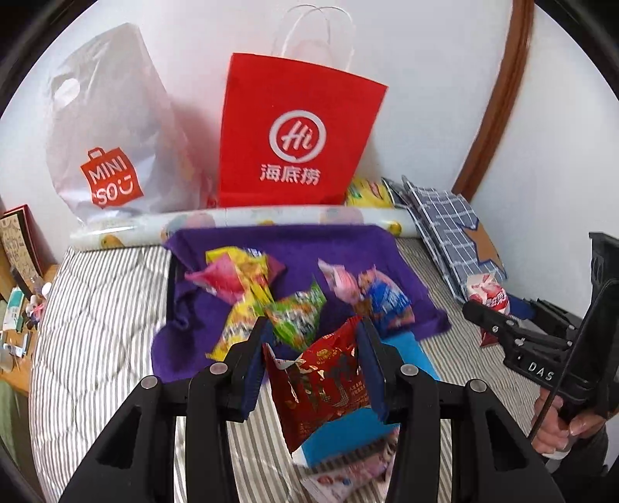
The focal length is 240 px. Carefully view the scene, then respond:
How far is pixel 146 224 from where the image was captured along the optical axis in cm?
27.3

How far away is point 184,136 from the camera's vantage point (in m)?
0.297

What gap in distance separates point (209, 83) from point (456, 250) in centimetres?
57.6

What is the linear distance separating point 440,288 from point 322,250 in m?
0.233

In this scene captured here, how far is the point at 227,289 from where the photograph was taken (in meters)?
0.239

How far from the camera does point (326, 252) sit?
0.375 m

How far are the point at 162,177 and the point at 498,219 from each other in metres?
0.808

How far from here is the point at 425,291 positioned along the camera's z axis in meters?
0.317

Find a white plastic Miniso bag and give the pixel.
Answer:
(112, 136)

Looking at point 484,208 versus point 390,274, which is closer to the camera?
point 390,274

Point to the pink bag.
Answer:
(489,296)

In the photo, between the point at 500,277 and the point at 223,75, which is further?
the point at 500,277

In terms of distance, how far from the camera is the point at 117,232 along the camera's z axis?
0.254 metres

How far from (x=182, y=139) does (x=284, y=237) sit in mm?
225

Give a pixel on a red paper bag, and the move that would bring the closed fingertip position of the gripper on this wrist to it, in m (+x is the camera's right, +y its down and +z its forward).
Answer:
(290, 136), offset (-0.035, -0.222, 0.183)

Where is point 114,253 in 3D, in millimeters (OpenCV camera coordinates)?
(-306, -16, 269)

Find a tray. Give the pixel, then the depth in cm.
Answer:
(348,248), 39.6 cm

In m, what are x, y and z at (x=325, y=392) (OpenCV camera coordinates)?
(0.005, 0.060, 0.098)

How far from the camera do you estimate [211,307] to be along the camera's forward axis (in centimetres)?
26.0

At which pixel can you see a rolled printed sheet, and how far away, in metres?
(248, 223), 0.330 metres

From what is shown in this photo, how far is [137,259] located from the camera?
0.279m

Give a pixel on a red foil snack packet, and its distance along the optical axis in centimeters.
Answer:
(321, 383), 9.9 centimeters

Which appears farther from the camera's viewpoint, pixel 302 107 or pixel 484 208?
pixel 484 208
